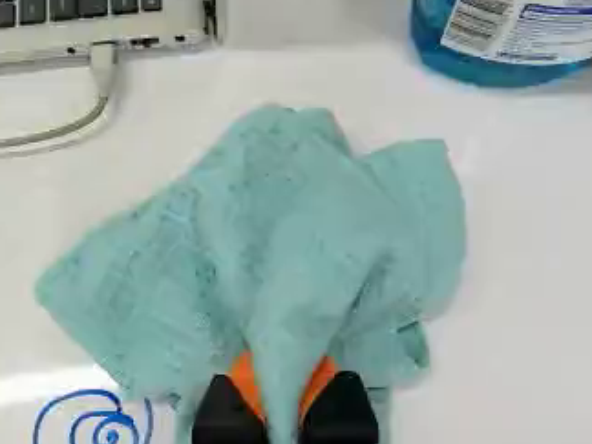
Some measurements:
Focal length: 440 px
Roughly how far is the towel at pixel 269,223 from the surface at 428,421 in the actual scene? approx 11.9cm
